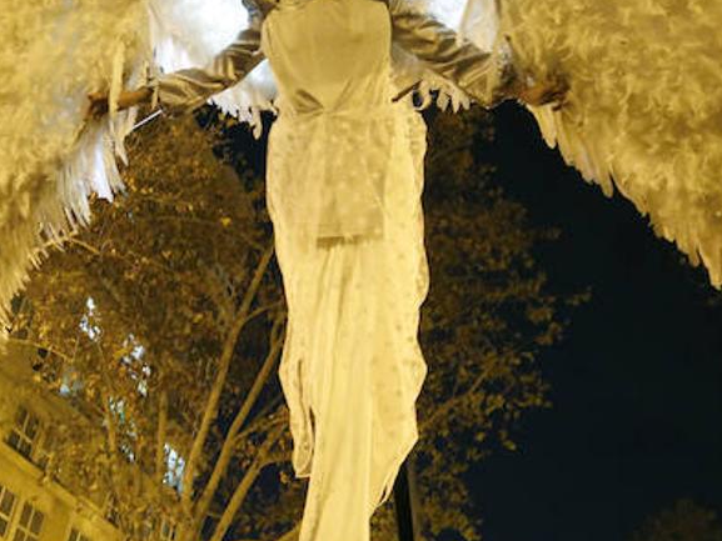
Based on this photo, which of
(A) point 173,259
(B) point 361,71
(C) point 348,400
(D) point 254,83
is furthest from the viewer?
(A) point 173,259

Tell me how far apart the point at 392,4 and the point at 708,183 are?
40.4 inches

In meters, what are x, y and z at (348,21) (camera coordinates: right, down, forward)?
(-0.05, -0.73, 2.70)

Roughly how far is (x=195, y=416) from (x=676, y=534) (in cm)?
3012

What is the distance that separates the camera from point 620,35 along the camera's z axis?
2.46 m

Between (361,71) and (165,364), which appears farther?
(165,364)

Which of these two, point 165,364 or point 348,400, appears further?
point 165,364

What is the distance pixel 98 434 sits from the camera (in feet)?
46.0

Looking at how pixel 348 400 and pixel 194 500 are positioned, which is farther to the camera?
pixel 194 500

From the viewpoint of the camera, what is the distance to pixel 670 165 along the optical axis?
2395 mm

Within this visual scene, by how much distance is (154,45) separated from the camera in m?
3.00

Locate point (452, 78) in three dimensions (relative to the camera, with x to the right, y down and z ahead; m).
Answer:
(0.25, -0.56, 2.71)

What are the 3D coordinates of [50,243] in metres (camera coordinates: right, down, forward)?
(-1.06, -0.10, 2.97)

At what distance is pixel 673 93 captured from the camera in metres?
2.37

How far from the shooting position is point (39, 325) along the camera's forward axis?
12635mm

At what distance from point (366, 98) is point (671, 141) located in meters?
0.81

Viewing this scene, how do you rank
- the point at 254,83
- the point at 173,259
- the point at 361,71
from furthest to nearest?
1. the point at 173,259
2. the point at 254,83
3. the point at 361,71

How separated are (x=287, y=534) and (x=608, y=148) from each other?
11.8m

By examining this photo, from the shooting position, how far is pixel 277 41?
2.70m

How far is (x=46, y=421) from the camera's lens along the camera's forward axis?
57.9 feet

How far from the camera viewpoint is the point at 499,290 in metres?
14.2

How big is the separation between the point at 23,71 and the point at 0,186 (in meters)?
0.39

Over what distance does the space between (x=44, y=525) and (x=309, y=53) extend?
103 ft
